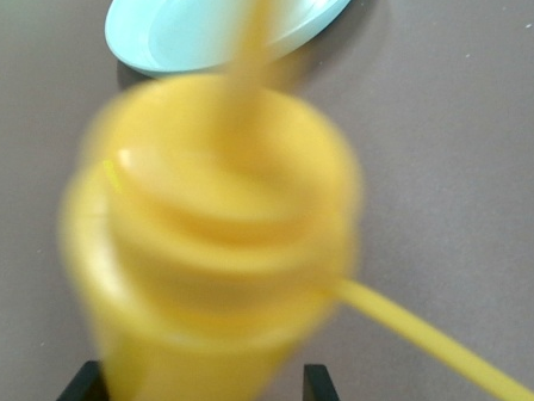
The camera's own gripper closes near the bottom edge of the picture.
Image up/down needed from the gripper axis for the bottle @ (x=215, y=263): up
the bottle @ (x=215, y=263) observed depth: 134 mm
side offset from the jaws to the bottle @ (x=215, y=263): 3 mm right
